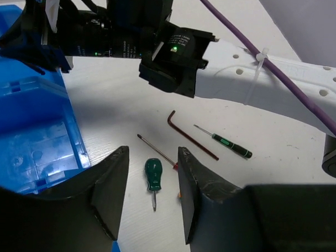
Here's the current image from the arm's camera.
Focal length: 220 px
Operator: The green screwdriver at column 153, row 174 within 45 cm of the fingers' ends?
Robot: yes
